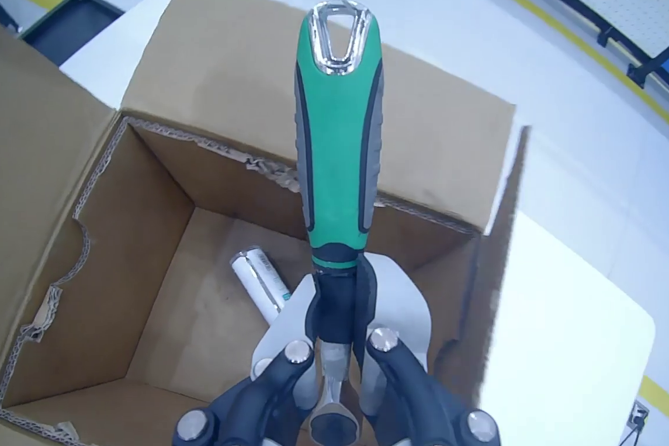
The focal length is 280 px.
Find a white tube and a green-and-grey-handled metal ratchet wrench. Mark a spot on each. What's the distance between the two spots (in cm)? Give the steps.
White tube: at (257, 280), depth ≈ 31.6 cm
Green-and-grey-handled metal ratchet wrench: at (338, 147), depth ≈ 8.7 cm
Offset across the image ≈ 11.3 cm
Depth offset = 31.6 − 8.7 = 22.9 cm
Distance = √(offset across the image² + depth offset²) = √(11.3² + 22.9²) = 25.5 cm
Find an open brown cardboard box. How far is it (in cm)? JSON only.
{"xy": [59, 147], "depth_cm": 19.4}
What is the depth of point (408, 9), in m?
1.386
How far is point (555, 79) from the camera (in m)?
1.460
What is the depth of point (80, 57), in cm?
38.3
